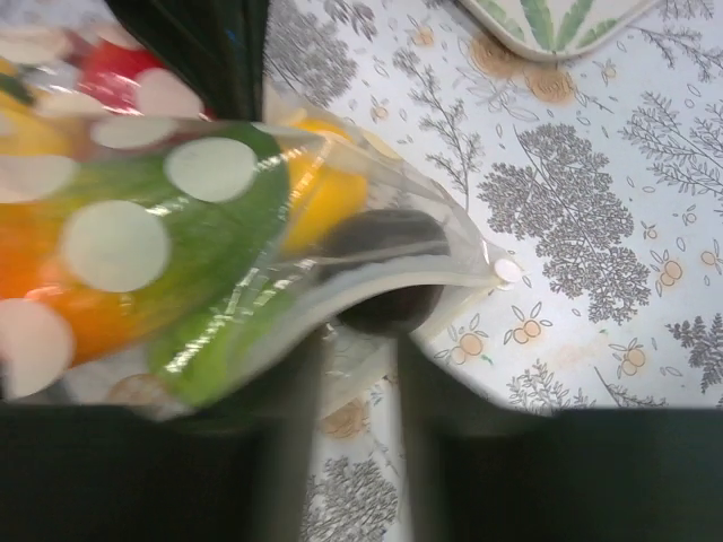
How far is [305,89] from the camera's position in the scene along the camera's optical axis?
28.9 cm

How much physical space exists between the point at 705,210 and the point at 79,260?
1.091ft

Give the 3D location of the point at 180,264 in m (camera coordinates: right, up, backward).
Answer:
(-0.062, 0.004, -0.151)

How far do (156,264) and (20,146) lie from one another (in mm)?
65

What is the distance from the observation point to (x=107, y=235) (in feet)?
0.463

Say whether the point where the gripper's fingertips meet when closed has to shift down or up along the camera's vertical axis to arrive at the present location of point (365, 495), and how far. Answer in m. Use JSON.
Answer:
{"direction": "down", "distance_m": 0.095}

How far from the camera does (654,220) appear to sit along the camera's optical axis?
0.270 metres

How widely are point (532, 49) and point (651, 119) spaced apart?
91 millimetres

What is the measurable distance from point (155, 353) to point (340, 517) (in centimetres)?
13.6

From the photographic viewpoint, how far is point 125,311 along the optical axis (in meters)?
0.143

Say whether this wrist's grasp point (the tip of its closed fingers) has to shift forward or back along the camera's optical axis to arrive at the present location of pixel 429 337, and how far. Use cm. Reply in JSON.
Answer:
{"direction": "forward", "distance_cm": 10.2}

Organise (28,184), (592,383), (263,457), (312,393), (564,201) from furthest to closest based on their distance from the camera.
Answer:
(564,201)
(592,383)
(28,184)
(312,393)
(263,457)

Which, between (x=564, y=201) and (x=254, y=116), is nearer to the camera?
(x=254, y=116)

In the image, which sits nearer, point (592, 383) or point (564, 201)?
point (592, 383)

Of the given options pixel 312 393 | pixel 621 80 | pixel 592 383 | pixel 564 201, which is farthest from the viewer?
pixel 621 80

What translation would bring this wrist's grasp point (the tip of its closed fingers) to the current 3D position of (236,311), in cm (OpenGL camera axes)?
(-4.5, 0.6, -1.5)

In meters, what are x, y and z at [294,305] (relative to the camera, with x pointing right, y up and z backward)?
(-0.026, -0.011, -0.170)

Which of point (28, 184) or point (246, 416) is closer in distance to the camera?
point (246, 416)

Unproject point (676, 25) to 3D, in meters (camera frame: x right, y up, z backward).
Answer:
(0.219, 0.175, -0.306)

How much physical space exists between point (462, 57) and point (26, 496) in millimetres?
326

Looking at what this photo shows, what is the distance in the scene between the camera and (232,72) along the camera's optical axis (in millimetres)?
197

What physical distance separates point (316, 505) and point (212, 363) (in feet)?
0.377

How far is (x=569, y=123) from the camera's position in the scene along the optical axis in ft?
0.939

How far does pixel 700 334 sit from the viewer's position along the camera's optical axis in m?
0.254

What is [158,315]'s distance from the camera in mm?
151

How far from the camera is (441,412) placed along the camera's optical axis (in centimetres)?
7.5

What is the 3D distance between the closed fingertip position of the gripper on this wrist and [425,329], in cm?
10.9
